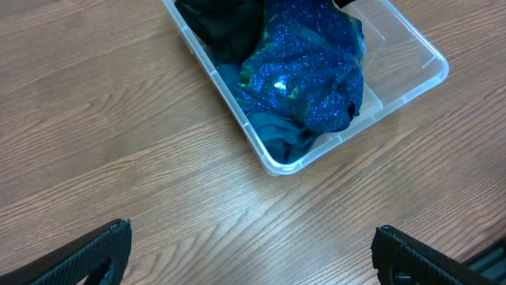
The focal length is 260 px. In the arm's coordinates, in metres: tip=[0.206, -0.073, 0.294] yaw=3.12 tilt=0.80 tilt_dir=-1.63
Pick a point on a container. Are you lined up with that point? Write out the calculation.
Container: at (406, 67)
Spot straight below the gripper: (245, 233)
Gap right in the picture ≈ 0.231 m
Gap up in the picture ≈ 0.229 m
Picture right, in the arm's axes = (cos(yaw), sin(yaw)) = (cos(3.12), sin(3.12)) = (-1.000, 0.022)
Picture up, in the arm's axes = (-sin(yaw), cos(yaw)) = (-0.022, -1.000)
Move = gap right × picture right + gap up × picture up = 0.231 × (-1.000, 0.022) + 0.229 × (-0.022, -1.000) = (-0.236, -0.224) m
Target = tip + move = (0.206, -0.073) + (-0.236, -0.224) = (-0.030, -0.297) m
Length of the move = √((-0.236)² + (-0.224)²) = 0.325 m
Lined up (within 0.02 m)? 0.325 ≥ 0.02, so no
